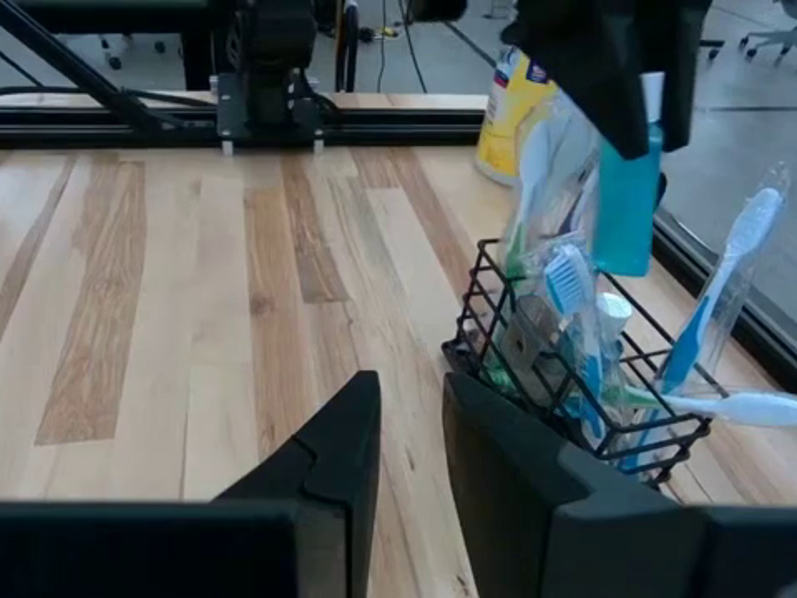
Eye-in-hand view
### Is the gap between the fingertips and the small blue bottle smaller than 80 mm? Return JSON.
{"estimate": false}

